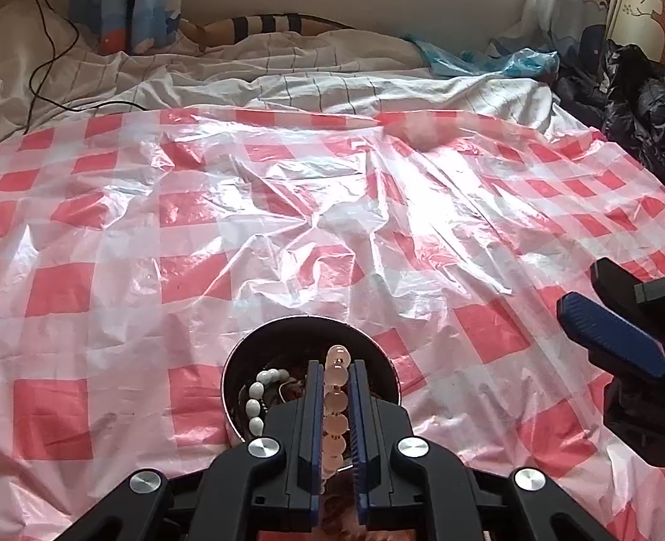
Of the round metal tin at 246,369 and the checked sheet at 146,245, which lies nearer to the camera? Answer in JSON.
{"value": "round metal tin"}
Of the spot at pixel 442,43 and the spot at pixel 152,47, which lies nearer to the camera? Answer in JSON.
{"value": "spot at pixel 152,47"}
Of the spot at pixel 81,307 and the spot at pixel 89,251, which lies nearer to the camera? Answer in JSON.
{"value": "spot at pixel 81,307"}
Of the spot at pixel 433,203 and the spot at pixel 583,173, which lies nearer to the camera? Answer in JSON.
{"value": "spot at pixel 433,203"}
